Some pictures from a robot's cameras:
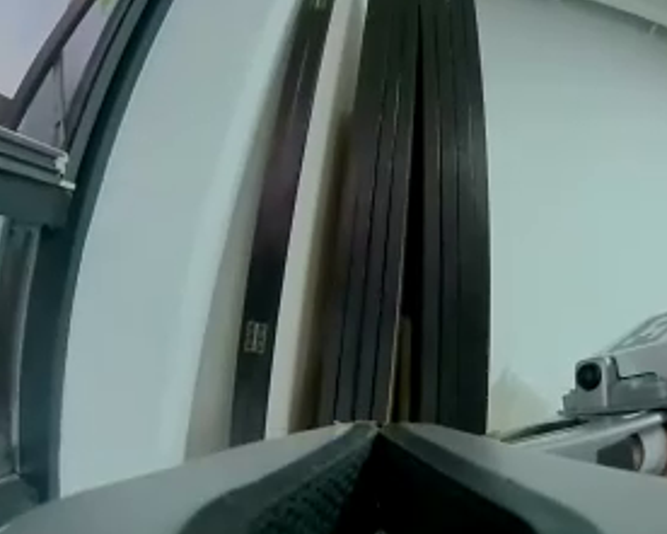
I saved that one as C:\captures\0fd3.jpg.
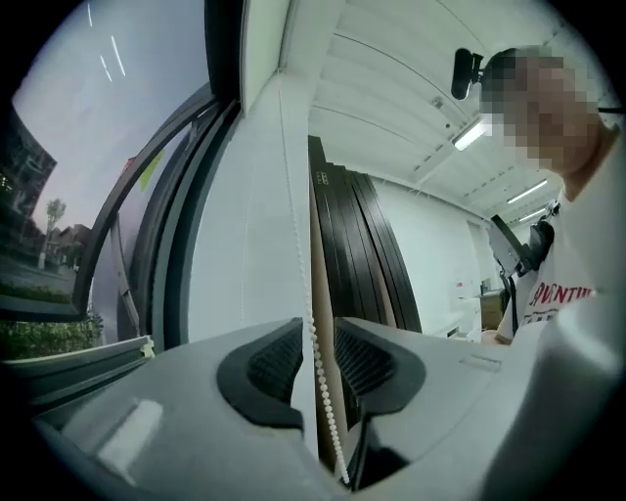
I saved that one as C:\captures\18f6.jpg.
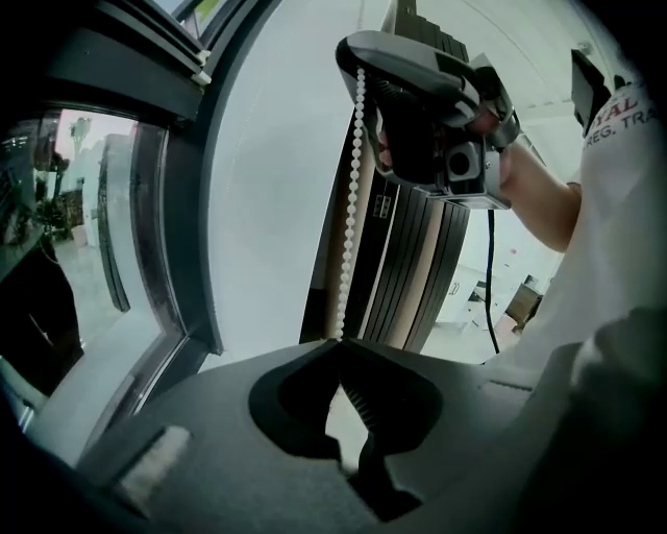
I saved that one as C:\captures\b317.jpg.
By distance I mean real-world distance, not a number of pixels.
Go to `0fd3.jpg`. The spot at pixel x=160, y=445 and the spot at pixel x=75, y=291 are 0.32 m apart.
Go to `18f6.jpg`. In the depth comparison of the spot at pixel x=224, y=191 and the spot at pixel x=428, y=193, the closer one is the spot at pixel x=224, y=191.
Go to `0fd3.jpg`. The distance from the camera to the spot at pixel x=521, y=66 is 1.43 m.
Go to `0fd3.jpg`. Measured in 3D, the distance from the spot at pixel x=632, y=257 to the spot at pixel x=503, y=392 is 0.81 m.
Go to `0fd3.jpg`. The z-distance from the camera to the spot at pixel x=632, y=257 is 1.27 m.
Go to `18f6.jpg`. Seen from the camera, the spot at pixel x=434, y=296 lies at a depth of 1.54 m.
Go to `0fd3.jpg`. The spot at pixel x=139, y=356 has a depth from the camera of 0.59 m.
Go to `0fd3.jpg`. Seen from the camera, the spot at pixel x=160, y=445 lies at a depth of 0.58 m.
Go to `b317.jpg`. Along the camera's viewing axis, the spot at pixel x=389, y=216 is 0.34 m out.
